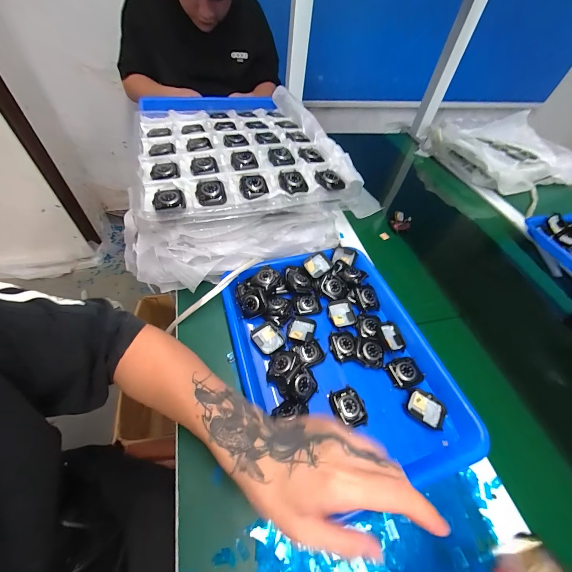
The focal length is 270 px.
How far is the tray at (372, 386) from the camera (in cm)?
36.3
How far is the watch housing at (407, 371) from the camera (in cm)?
35.7
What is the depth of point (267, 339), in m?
0.37
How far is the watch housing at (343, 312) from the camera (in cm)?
40.4
